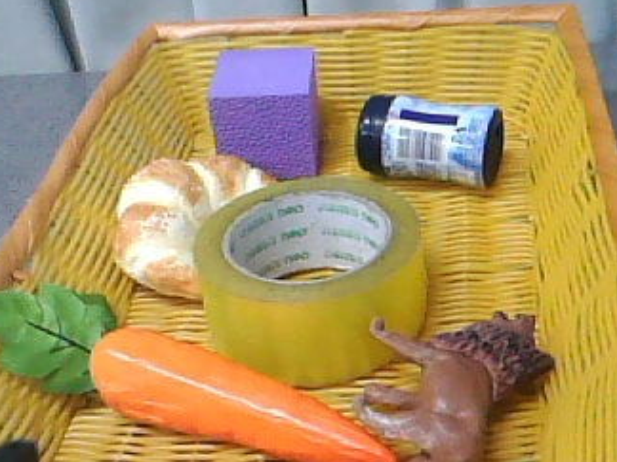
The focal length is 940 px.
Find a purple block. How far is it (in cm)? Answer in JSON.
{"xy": [265, 105], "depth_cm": 54.2}
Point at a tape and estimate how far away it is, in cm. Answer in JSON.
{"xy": [307, 257], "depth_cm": 50.4}
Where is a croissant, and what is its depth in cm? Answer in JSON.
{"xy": [172, 194], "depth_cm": 49.8}
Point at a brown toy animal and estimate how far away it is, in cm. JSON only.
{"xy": [477, 365], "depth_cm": 39.4}
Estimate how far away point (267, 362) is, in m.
0.428
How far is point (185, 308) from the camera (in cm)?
49.5
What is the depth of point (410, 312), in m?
0.439
